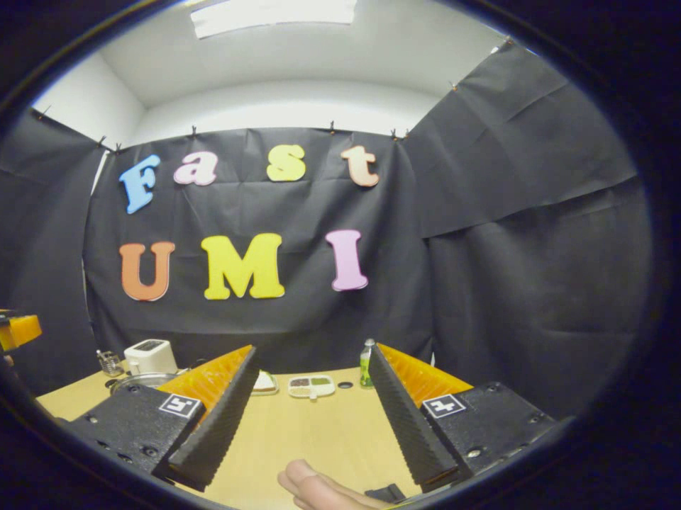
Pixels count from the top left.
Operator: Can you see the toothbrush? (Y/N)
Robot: N
Operator: Point to the sandwich plate.
Robot: 265,382
Operator: how far is it the divided dish at 314,386 to pixel 201,102
[mm] No need to be exact.
Robot: 2498
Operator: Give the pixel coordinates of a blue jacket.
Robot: not found
Operator: How far is the wooden table at 310,432 from me, looking through this camera? [mm] No need to be exact.
Robot: 404
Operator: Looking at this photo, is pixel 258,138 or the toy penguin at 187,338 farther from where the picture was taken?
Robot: toy penguin not visible
